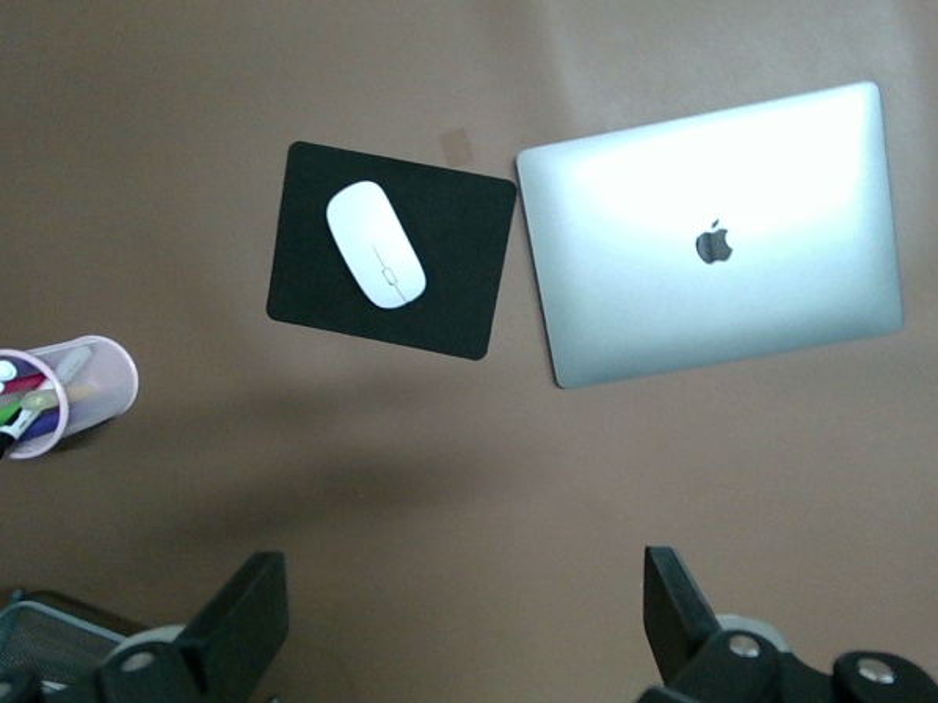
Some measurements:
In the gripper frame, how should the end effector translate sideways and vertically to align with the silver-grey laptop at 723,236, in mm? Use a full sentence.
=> To center the silver-grey laptop at 723,236 on the tool axis, the gripper moves 194 mm to the right and 113 mm up.
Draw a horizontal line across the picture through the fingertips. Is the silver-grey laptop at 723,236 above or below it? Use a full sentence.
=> In the picture, the silver-grey laptop at 723,236 is above the fingertips.
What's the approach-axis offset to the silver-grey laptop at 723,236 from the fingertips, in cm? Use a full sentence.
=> To be level with the silver-grey laptop at 723,236, the gripper must still advance 36.3 cm.
